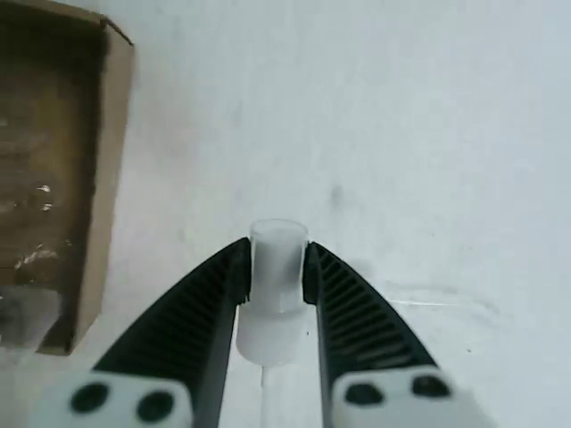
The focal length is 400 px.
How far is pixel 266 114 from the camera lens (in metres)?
0.232

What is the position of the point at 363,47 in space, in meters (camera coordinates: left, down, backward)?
(-0.047, -0.093, -0.233)

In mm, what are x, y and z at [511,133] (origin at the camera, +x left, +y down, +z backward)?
(-143, -48, -253)

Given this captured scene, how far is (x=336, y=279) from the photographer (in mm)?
123

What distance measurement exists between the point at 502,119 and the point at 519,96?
0.056 ft

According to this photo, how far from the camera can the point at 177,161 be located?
23.2cm

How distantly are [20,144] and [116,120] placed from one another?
0.199ft

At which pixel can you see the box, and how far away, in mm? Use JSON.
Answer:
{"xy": [100, 178], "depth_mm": 191}

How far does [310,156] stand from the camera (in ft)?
0.786

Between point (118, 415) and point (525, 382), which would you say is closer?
point (118, 415)

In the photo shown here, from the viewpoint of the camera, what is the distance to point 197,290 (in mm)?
114

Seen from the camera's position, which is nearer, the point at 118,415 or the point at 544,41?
the point at 118,415

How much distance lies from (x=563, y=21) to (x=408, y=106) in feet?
0.360

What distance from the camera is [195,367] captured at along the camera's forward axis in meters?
0.088

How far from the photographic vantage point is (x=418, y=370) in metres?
0.083

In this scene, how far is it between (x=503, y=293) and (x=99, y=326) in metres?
0.257

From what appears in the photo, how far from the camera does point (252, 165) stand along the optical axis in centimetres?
23.6
